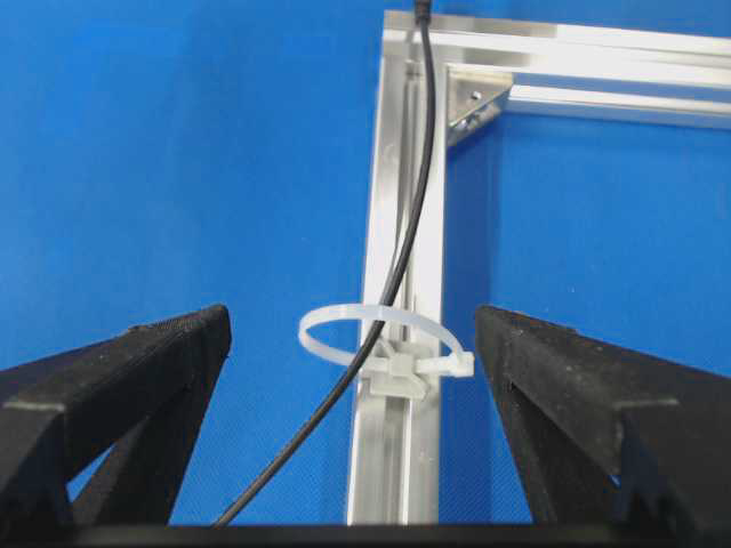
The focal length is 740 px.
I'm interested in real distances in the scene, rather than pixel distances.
Input: What's the distance between the spot at [300, 61] and the spot at [647, 514]?
Output: 30.3 cm
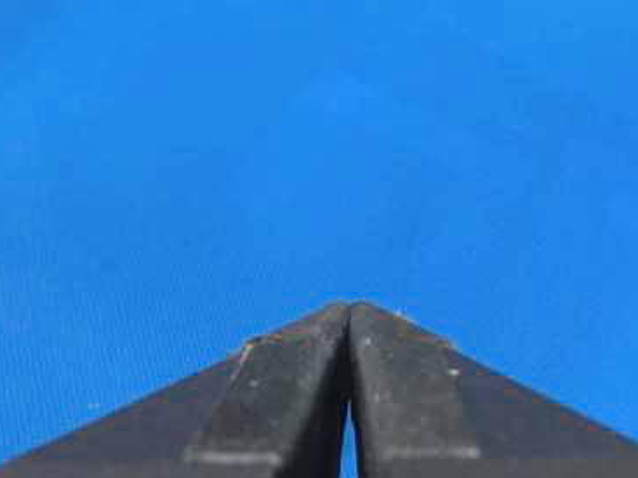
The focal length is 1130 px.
Input: What's the distance between the spot at [555, 438] and the spot at [365, 139]?
Output: 23.5 cm
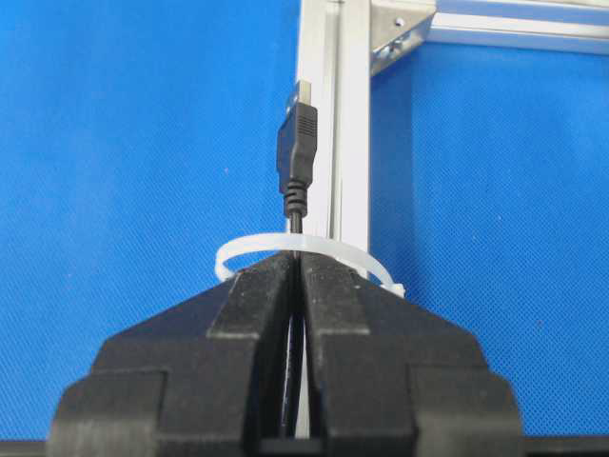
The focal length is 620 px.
Input: What's the distance between the spot at [363, 34] and the spot at [578, 188]?
Output: 11.0 cm
